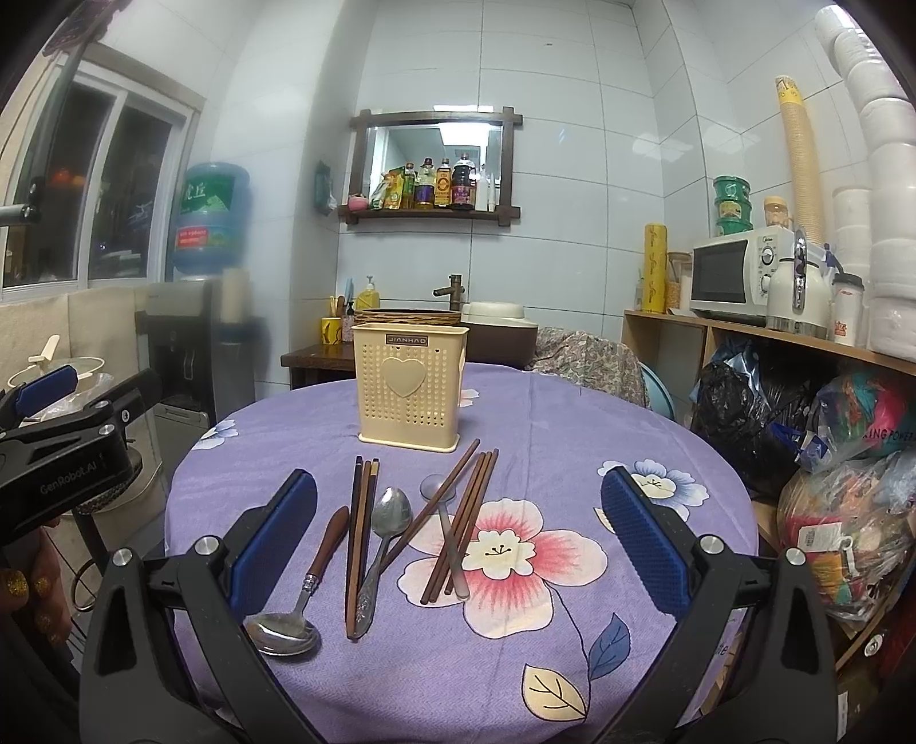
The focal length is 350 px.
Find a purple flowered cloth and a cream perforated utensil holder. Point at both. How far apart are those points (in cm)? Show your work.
Purple flowered cloth: at (572, 412), depth ≈ 60.2 cm
Cream perforated utensil holder: at (410, 388), depth ≈ 42.8 cm
Difference across the image ≈ 26.6 cm
Depth difference = 60.2 − 42.8 = 17.4 cm
Total distance = √(difference across the image² + depth difference²) = √(26.6² + 17.4²) = 31.8 cm
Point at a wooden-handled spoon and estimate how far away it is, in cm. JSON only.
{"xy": [310, 584], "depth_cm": 20.0}
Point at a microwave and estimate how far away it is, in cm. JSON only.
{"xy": [738, 275], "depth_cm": 73.3}
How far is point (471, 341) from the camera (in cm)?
101.9
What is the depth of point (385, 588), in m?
0.209
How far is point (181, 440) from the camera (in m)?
0.903
